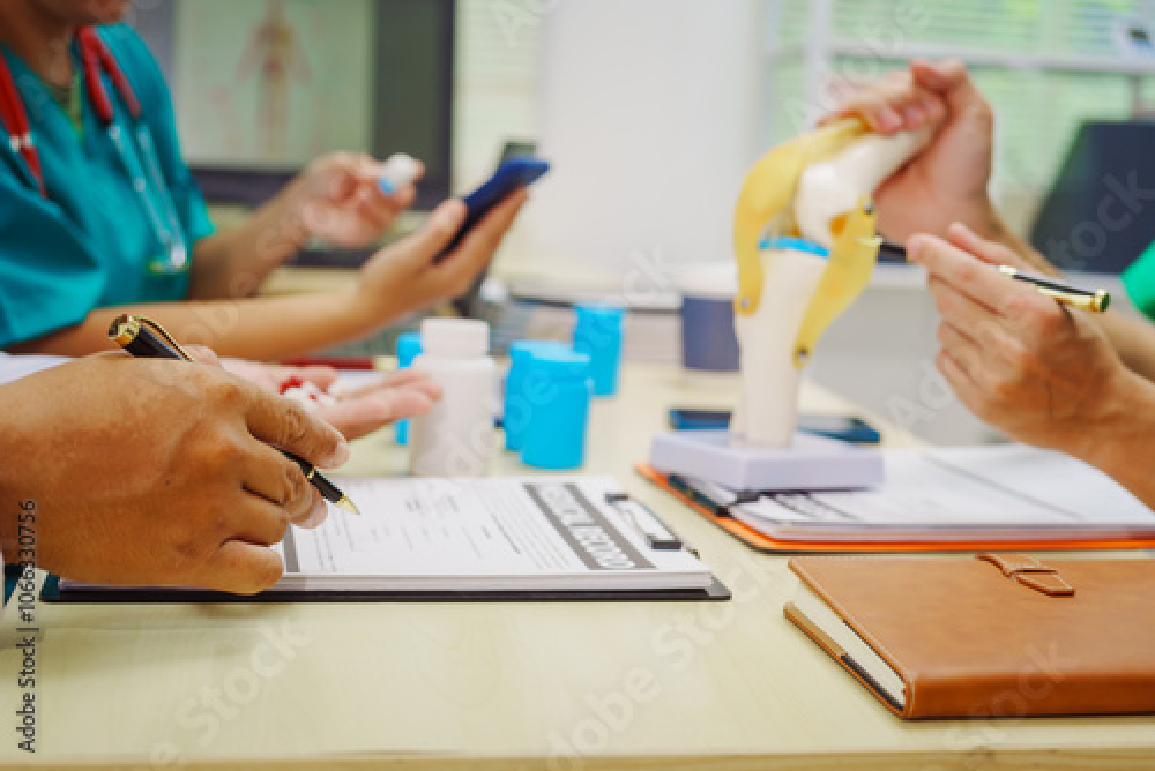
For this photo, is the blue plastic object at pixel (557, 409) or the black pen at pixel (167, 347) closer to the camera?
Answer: the black pen
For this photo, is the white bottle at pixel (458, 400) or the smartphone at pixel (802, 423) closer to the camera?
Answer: the white bottle
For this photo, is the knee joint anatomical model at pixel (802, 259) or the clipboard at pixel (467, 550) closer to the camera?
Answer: the clipboard
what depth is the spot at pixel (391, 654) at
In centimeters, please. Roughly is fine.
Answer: approximately 71 centimeters
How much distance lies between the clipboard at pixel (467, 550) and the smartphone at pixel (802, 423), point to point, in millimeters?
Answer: approximately 382 millimeters
